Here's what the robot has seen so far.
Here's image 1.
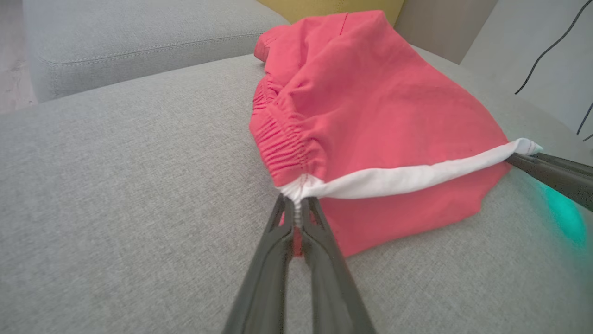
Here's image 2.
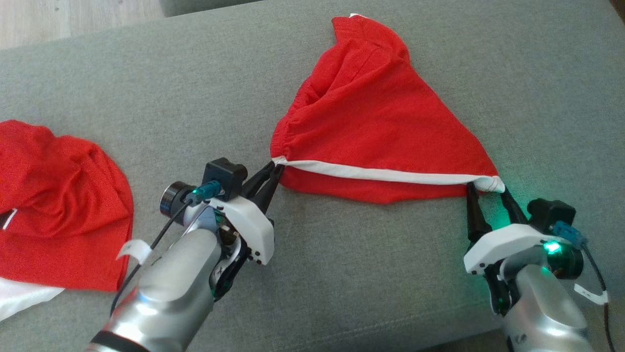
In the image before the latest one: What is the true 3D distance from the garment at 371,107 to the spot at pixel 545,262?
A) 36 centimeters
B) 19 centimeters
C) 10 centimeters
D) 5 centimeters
B

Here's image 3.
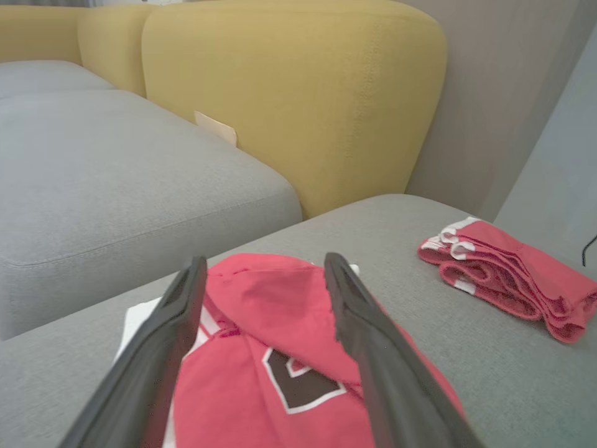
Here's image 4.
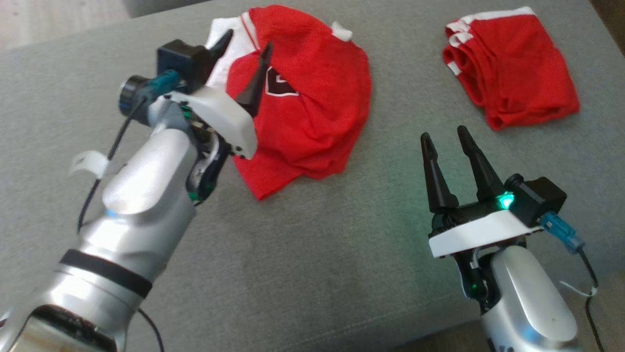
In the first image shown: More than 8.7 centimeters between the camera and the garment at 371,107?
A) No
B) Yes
B

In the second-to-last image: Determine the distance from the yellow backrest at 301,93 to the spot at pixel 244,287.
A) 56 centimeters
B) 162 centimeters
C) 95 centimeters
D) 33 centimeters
A

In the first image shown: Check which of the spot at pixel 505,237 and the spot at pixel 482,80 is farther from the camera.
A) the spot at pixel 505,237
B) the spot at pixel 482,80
B

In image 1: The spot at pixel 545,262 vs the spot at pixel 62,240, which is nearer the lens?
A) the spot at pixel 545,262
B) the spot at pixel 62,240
B

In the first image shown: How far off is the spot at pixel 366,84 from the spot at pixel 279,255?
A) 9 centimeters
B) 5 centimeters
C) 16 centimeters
C

